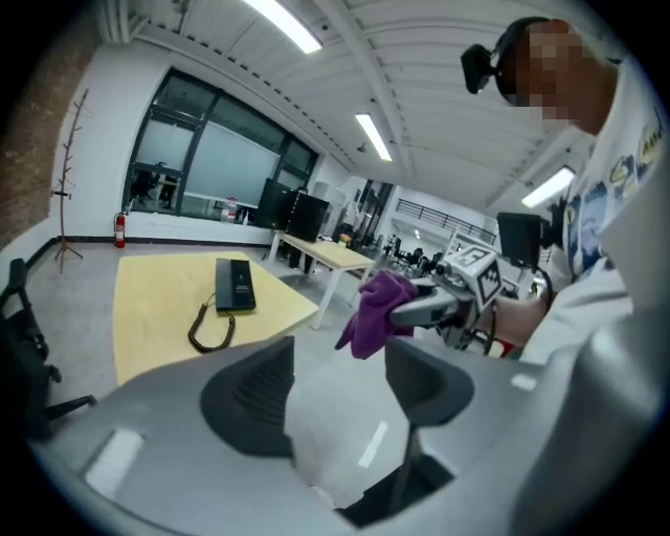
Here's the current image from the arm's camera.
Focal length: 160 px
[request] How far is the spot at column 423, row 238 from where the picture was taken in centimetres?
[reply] 496 centimetres
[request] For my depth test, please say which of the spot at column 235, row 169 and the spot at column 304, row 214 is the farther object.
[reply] The spot at column 235, row 169
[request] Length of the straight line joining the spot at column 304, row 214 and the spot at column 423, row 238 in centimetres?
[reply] 474 centimetres
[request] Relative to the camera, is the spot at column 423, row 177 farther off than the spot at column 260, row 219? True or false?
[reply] True
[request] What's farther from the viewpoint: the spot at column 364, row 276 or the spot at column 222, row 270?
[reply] The spot at column 364, row 276
